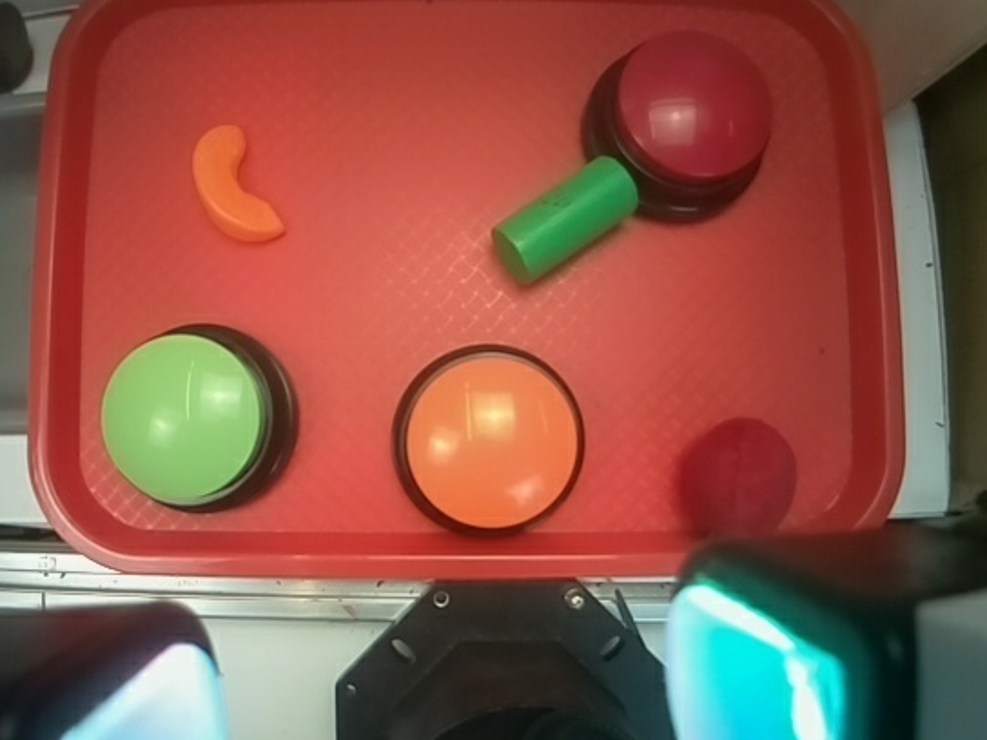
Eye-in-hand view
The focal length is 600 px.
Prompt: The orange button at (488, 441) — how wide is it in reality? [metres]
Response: Around 0.081 metres across.

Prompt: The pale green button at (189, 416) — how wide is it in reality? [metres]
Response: Around 0.072 metres across.

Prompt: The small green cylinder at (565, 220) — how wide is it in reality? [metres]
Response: Around 0.030 metres across.

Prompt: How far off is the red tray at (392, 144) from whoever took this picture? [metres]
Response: The depth is 0.296 metres.

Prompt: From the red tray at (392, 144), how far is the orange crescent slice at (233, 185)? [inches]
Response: That's roughly 3.2 inches.

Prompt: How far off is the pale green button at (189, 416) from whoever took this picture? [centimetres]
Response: Maybe 24.8 centimetres.

